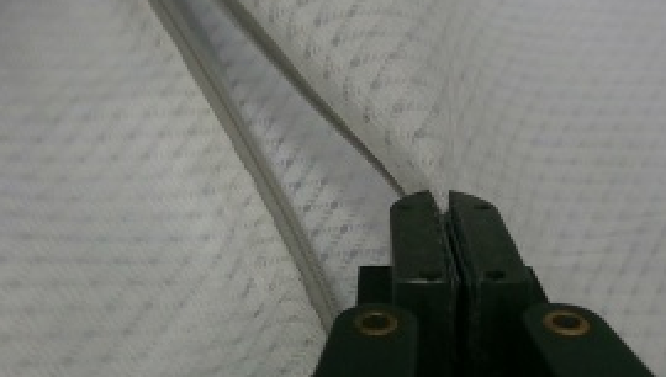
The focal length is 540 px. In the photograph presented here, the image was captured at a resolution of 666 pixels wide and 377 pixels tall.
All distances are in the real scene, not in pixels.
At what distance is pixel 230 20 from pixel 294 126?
0.043m

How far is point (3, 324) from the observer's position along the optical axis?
130 millimetres

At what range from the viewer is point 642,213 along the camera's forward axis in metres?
0.146

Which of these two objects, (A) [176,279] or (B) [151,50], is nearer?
(A) [176,279]

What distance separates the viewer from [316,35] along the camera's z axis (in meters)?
0.118

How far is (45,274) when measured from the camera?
13.5 centimetres

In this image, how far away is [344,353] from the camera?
0.210 feet

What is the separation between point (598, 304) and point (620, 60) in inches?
3.28

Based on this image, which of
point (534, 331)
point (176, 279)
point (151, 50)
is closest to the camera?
point (534, 331)

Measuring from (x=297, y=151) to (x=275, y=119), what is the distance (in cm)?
1.2

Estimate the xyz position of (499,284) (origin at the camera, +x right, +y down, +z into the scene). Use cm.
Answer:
(2.4, 1.4, 7.3)

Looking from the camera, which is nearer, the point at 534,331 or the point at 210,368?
the point at 534,331

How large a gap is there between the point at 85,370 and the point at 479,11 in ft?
0.496

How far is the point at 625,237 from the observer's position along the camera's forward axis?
14.3cm

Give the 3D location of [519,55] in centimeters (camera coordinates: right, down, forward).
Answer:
(6.0, -4.3, 16.6)

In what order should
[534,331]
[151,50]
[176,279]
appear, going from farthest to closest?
[151,50]
[176,279]
[534,331]

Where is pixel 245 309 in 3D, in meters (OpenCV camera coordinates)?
(-0.021, 0.029, 0.133)

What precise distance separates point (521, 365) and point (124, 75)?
13.4 cm

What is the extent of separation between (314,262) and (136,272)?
0.150 feet

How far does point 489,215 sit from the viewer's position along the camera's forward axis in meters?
0.092

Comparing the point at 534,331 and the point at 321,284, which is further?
the point at 321,284

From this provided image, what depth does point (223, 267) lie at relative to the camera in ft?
0.448

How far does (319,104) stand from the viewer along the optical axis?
0.445ft
